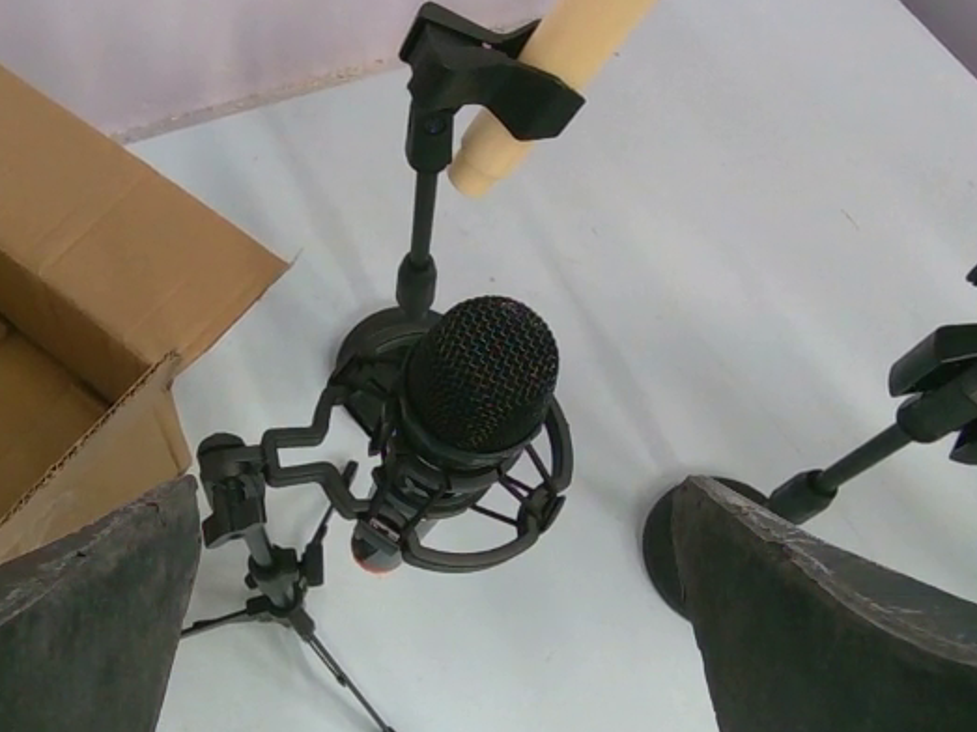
To line the gripper up with the black microphone at pixel (x=467, y=406), it needs to move 9 mm right.
Only counting the approach direction, the black microphone at pixel (x=467, y=406) is forward of the fingertip plane by 76 mm.
